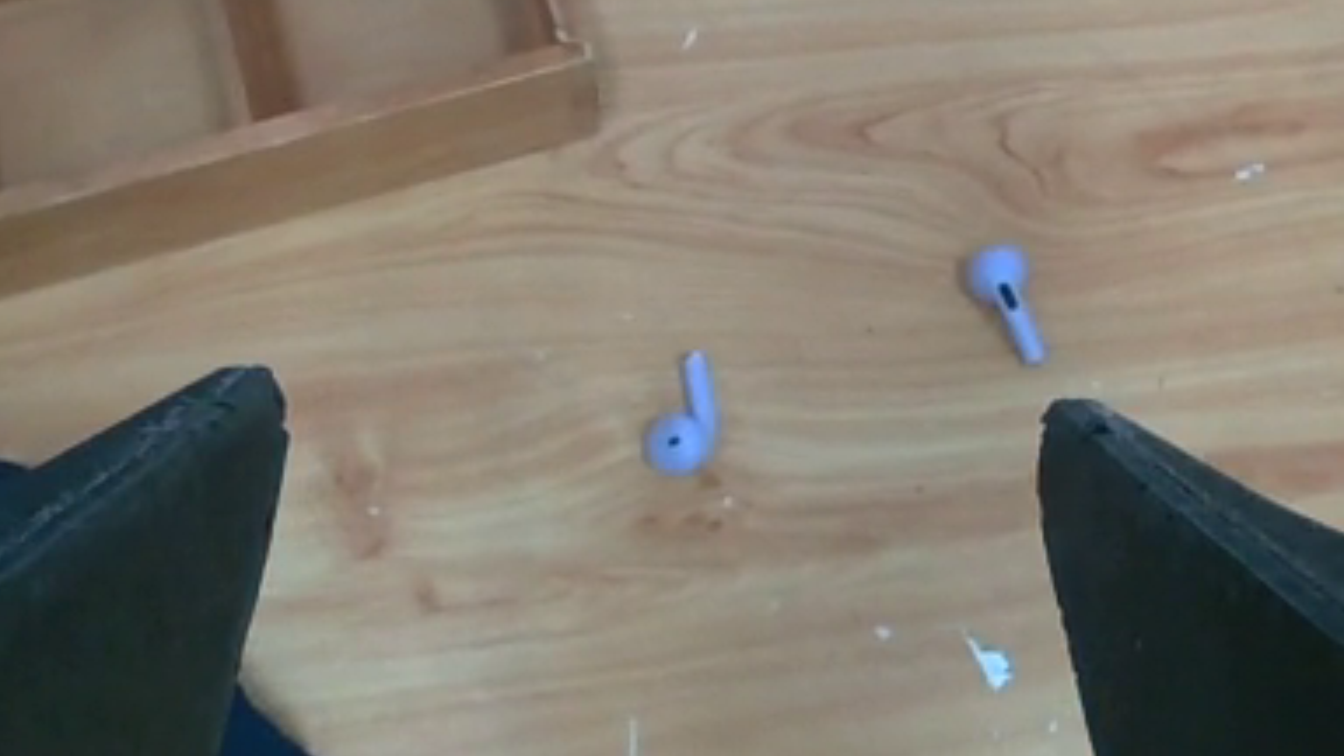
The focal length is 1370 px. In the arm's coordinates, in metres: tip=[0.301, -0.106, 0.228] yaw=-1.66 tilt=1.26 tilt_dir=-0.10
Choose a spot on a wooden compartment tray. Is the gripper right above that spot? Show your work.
Wooden compartment tray: pixel (393, 117)
Where the gripper would land: (643, 641)
Gap right in the picture ≈ -0.066 m
Gap up in the picture ≈ 0.120 m
Picture right, in the arm's axes = (cos(yaw), sin(yaw)) = (cos(-1.66), sin(-1.66)) = (-0.089, -0.996)
Picture up, in the arm's axes = (-sin(yaw), cos(yaw)) = (0.996, -0.089)
Move = gap right × picture right + gap up × picture up = -0.066 × (-0.089, -0.996) + 0.120 × (0.996, -0.089) = (0.125, 0.055) m
Goal = tip + move = (0.301, -0.106) + (0.125, 0.055) = (0.426, -0.051) m
Length of the move = √(0.125² + 0.055²) = 0.137 m
Lined up (within 0.02 m)? 0.137 ≥ 0.02, so no
